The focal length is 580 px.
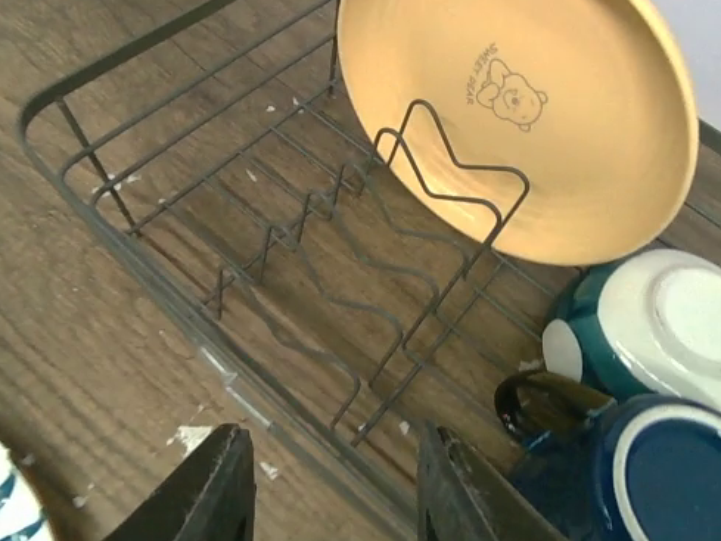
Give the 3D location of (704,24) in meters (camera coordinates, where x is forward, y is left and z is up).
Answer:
(0.435, -0.256, 0.184)

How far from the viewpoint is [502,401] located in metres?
0.294

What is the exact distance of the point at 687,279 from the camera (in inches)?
11.56

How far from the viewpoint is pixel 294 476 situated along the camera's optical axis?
0.292 metres

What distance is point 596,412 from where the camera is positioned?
0.785ft

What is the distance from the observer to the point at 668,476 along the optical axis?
0.219 metres

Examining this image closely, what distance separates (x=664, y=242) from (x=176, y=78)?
1.188ft

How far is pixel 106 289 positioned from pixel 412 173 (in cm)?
19.8

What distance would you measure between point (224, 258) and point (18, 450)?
0.475 feet

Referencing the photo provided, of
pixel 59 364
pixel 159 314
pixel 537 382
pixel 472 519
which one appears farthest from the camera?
pixel 159 314

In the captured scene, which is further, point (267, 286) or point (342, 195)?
point (342, 195)

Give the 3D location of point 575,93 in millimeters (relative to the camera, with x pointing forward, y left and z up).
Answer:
(276, -102, 84)

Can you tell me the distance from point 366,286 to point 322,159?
0.097 metres

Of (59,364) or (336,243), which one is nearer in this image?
(59,364)

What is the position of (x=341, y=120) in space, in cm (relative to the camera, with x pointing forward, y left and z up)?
(40.7, 1.4, 10.7)

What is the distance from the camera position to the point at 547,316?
1.138 ft

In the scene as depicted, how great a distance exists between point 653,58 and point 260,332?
0.230 meters

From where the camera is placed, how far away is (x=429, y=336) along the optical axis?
34.3 cm

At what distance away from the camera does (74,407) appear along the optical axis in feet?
0.935

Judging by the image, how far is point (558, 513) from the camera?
24.2cm

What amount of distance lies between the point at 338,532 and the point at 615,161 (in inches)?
8.91

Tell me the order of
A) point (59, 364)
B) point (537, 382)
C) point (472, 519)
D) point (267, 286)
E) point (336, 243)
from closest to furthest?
point (472, 519), point (537, 382), point (59, 364), point (267, 286), point (336, 243)

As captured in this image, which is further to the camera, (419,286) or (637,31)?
(419,286)
